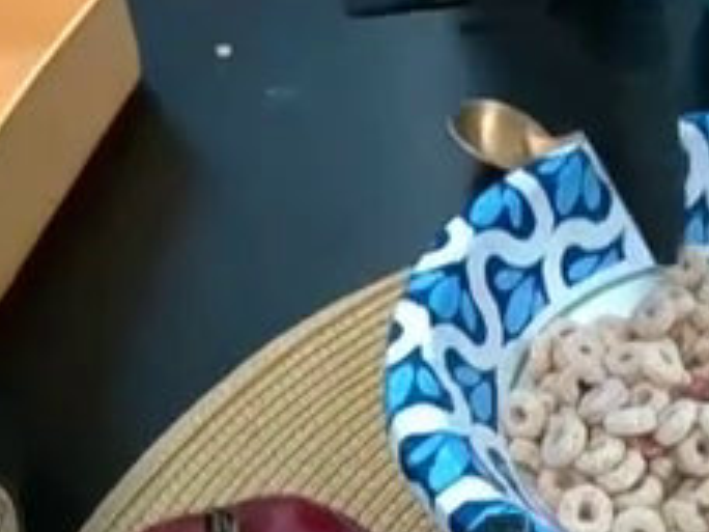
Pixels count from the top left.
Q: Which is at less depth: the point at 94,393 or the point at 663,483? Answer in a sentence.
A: Comparing the point at 94,393 and the point at 663,483, the smaller distance from the camera belongs to the point at 663,483.
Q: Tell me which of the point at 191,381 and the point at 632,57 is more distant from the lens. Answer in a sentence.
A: Looking at the point at 191,381 and the point at 632,57, the one further back is the point at 191,381.
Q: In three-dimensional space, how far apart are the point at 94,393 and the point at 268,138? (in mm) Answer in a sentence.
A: Taking depth into account, the point at 94,393 and the point at 268,138 are 134mm apart.
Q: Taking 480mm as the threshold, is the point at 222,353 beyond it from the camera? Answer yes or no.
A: No.
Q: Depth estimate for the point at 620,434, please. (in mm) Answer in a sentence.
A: The distance from the camera to the point at 620,434 is 253mm.
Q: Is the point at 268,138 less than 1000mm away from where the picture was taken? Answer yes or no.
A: Yes.
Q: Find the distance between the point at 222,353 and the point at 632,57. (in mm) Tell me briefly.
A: The point at 222,353 and the point at 632,57 are 166mm apart.
